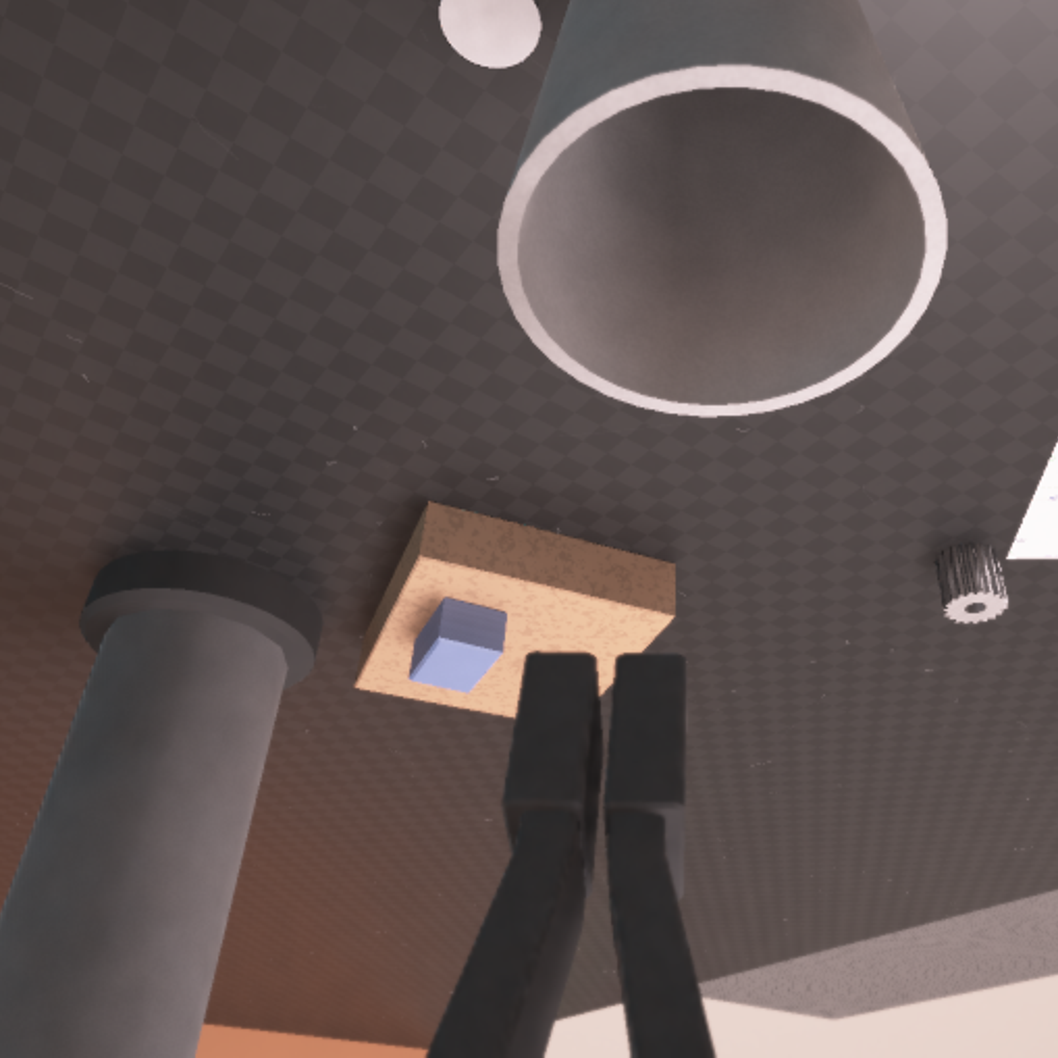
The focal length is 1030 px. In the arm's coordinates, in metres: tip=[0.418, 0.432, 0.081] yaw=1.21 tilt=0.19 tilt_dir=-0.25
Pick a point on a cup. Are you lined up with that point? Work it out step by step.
Cup: at (718, 186)
Where the gripper would land: (625, 288)
Gap right in the picture: about 0.018 m
Gap up in the picture: about -0.002 m
Picture right, in the arm's axes = (cos(yaw), sin(yaw)) = (cos(1.21), sin(1.21)) = (0.353, 0.936)
Picture up, in the arm's axes = (-sin(yaw), cos(yaw)) = (-0.936, 0.353)
Move = gap right * picture right + gap up * picture up = 0.018 * (0.353, 0.936) + (-0.002) * (-0.936, 0.353) = (0.008, 0.016) m
New position = tip + move = (0.418, 0.432) + (0.008, 0.016) = (0.426, 0.448) m
Distance to move = sqrt(0.008^2 + 0.016^2) = 0.018 m
Lined up (within 0.02 m)? 0.018 < 0.02, so yes
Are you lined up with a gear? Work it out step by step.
Gear: at (971, 583)
Where the gripper would land: (625, 288)
Gap right in the picture: about 0.118 m
Gap up in the picture: about -0.198 m
Picture right, in the arm's axes = (cos(yaw), sin(yaw)) = (cos(1.21), sin(1.21)) = (0.353, 0.936)
Picture up, in the arm's axes = (-sin(yaw), cos(yaw)) = (-0.936, 0.353)
Move = gap right * picture right + gap up * picture up = 0.118 * (0.353, 0.936) + (-0.198) * (-0.936, 0.353) = (0.227, 0.041) m
New position = tip + move = (0.418, 0.432) + (0.227, 0.041) = (0.645, 0.473) m
Distance to move = sqrt(0.227^2 + 0.041^2) = 0.231 m
Lined up (within 0.02 m)? 0.231 >= 0.02, so no
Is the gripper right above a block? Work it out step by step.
Block: at (458, 645)
Where the gripper would land: (625, 288)
Gap right in the picture: about -0.068 m
Gap up in the picture: about -0.197 m
Picture right, in the arm's axes = (cos(yaw), sin(yaw)) = (cos(1.21), sin(1.21)) = (0.353, 0.936)
Picture up, in the arm's axes = (-sin(yaw), cos(yaw)) = (-0.936, 0.353)
Move = gap right * picture right + gap up * picture up = -0.068 * (0.353, 0.936) + (-0.197) * (-0.936, 0.353) = (0.160, -0.133) m
New position = tip + move = (0.418, 0.432) + (0.160, -0.133) = (0.578, 0.299) m
Distance to move = sqrt(0.160^2 + (-0.133)^2) = 0.208 m
Lined up (within 0.02 m)? 0.208 >= 0.02, so no
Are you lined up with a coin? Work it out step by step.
Coin: at (489, 17)
Where the gripper would land: (625, 288)
Gap right in the picture: about -0.031 m
Gap up in the picture: about 0.011 m
Picture right, in the arm's axes = (cos(yaw), sin(yaw)) = (cos(1.21), sin(1.21)) = (0.353, 0.936)
Picture up, in the arm's axes = (-sin(yaw), cos(yaw)) = (-0.936, 0.353)
Move = gap right * picture right + gap up * picture up = -0.031 * (0.353, 0.936) + 0.011 * (-0.936, 0.353) = (-0.021, -0.025) m
New position = tip + move = (0.418, 0.432) + (-0.021, -0.025) = (0.397, 0.407) m
Distance to move = sqrt((-0.021)^2 + (-0.025)^2) = 0.033 m
Lined up (within 0.02 m)? 0.033 >= 0.02, so no
